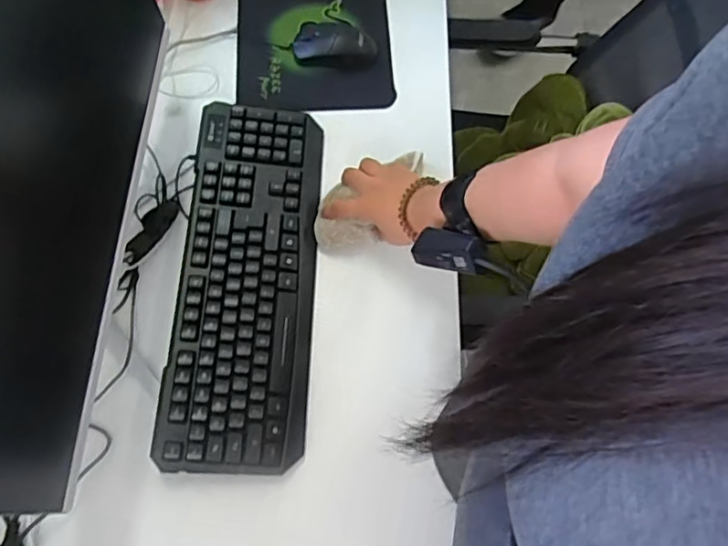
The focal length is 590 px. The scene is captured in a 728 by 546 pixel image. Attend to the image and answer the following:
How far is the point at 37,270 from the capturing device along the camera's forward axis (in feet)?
2.694

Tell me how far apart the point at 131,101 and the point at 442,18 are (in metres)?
0.473

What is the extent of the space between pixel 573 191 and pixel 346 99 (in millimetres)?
463

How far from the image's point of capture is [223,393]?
0.609 m

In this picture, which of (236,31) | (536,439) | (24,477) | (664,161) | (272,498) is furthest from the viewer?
(236,31)

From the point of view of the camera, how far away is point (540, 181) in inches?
16.73

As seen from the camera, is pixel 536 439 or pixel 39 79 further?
pixel 39 79

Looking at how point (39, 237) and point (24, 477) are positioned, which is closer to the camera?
point (24, 477)

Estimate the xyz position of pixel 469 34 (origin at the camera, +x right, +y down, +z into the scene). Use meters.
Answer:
(0.172, -0.389, 0.969)

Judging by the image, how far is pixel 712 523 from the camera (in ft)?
0.649

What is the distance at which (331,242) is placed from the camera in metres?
0.699

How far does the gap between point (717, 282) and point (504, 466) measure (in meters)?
0.135

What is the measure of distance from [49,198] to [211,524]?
51.0 centimetres

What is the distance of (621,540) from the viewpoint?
0.724ft

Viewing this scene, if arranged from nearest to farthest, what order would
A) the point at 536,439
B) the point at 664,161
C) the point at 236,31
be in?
1. the point at 664,161
2. the point at 536,439
3. the point at 236,31

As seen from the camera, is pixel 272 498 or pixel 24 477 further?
pixel 24 477

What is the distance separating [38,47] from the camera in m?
0.754

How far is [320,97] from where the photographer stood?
31.22 inches

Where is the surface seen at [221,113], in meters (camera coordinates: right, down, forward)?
(-0.179, -0.201, 0.736)

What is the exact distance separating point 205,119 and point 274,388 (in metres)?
0.352

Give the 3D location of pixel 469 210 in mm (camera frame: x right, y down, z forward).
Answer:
(92, -55, 519)

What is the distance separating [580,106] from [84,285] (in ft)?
2.686

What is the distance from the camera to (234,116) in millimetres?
730
